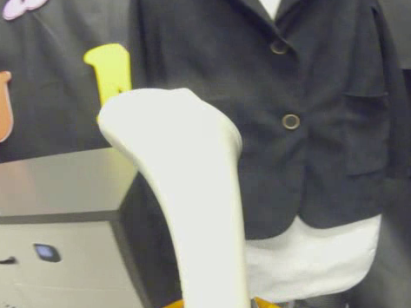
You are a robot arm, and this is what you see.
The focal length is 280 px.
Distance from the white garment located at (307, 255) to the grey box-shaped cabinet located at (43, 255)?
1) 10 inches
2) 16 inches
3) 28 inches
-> 2
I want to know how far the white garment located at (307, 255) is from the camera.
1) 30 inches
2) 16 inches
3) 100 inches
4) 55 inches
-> 2
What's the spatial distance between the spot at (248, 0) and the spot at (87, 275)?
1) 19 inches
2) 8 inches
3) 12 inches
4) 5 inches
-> 1
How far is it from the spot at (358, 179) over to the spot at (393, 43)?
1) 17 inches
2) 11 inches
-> 2
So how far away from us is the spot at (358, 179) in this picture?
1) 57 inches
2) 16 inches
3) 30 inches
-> 2
